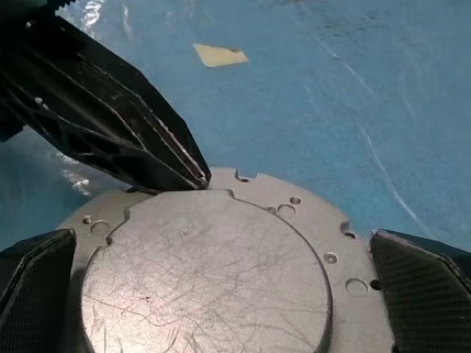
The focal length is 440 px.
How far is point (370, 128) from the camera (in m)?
0.19
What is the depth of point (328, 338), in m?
0.08
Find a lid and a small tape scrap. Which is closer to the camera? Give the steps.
Lid: pixel (206, 304), depth ≈ 8.6 cm
Small tape scrap: pixel (220, 55), depth ≈ 24.0 cm
Comparison: 8.6 < 24.0
Closer: lid
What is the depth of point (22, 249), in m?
0.08
